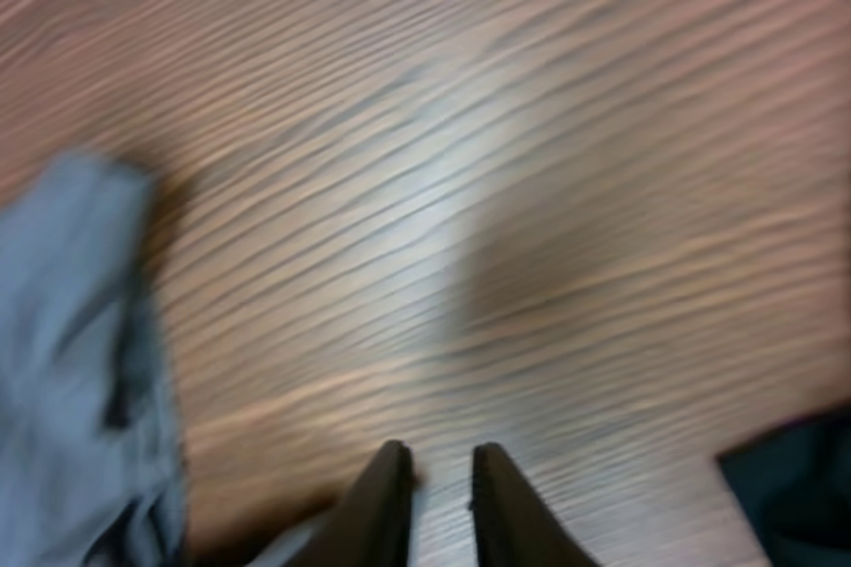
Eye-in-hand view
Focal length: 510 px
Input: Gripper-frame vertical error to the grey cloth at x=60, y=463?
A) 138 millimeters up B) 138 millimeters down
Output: B) 138 millimeters down
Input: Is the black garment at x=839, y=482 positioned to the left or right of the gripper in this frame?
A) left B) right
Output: B) right
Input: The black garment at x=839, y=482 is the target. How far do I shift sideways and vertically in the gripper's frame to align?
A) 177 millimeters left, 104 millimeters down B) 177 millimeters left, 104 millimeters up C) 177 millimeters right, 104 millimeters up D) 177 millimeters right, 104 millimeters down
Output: D) 177 millimeters right, 104 millimeters down
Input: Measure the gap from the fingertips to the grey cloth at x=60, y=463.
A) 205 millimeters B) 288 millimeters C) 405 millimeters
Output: B) 288 millimeters
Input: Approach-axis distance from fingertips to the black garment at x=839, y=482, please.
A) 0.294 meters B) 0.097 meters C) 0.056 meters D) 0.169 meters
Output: B) 0.097 meters
